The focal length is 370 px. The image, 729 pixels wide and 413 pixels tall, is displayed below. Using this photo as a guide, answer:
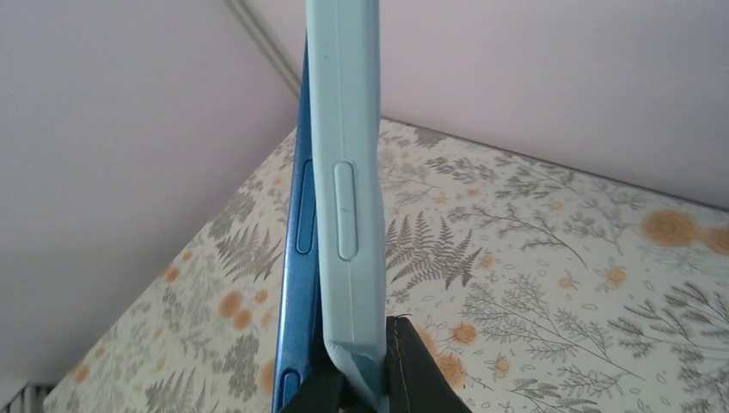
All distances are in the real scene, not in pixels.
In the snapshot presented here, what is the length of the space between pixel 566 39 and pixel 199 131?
59.8 cm

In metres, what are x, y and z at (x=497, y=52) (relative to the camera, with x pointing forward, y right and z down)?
(0.361, 0.129, -0.155)

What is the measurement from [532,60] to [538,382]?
0.288 m

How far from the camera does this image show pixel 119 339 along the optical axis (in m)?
0.601

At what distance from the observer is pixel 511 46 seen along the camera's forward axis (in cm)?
34.5

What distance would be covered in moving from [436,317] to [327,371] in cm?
33.9

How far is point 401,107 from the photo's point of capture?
0.574m

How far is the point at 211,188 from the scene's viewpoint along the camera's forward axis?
72.4cm

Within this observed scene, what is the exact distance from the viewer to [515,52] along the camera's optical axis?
0.347 m

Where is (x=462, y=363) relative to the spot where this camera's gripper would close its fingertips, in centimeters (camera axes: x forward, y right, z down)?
(25.3, 8.9, 11.2)

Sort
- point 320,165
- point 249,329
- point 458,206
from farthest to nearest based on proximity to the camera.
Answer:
point 249,329, point 458,206, point 320,165

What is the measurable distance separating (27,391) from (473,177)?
82.1cm

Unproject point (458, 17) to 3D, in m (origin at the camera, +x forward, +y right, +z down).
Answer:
(0.359, 0.091, -0.188)

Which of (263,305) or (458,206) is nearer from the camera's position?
(458,206)

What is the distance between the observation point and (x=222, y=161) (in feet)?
2.357

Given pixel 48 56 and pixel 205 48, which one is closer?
pixel 48 56

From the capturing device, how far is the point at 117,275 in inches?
26.33

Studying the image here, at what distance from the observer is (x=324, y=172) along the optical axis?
6.6 centimetres

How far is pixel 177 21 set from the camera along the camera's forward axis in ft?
1.931

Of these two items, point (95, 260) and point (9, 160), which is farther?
point (95, 260)

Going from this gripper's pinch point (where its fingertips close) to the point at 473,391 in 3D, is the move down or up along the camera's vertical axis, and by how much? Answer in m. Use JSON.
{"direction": "down", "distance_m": 0.129}

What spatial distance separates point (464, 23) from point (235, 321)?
462mm

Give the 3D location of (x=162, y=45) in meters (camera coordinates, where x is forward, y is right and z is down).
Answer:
(0.586, -0.327, -0.264)

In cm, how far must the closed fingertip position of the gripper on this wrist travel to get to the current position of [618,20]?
29.9

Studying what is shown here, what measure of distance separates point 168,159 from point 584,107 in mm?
637

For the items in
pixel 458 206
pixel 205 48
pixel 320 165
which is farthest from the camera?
pixel 205 48

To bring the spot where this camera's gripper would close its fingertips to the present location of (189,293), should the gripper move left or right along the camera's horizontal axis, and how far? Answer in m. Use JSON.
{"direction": "left", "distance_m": 0.285}
